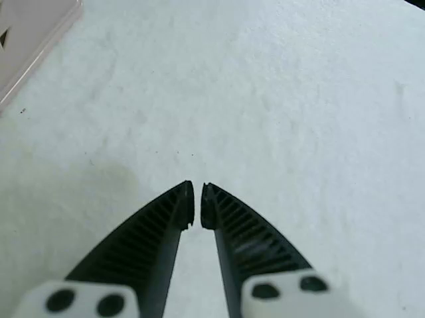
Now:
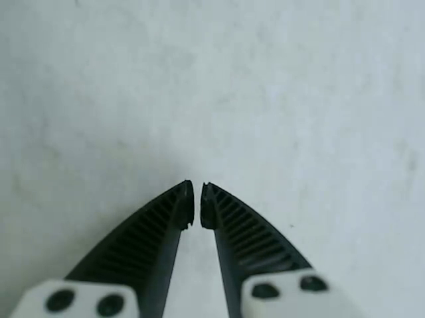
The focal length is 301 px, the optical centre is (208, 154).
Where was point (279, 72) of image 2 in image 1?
hidden
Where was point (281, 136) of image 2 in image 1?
hidden
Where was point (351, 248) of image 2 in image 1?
out of view
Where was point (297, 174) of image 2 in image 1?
hidden
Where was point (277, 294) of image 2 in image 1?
on the gripper
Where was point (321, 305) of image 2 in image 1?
on the gripper
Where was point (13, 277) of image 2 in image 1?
out of view
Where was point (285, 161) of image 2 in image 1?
hidden
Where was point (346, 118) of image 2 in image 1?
hidden
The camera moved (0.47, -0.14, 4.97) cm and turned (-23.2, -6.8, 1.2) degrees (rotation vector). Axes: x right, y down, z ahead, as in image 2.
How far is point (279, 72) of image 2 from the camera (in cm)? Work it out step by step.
In image 1: hidden, so can't triangulate
Depth ≈ 17.6 cm
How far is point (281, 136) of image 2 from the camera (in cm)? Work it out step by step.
In image 1: hidden, so can't triangulate
Depth ≈ 17.4 cm
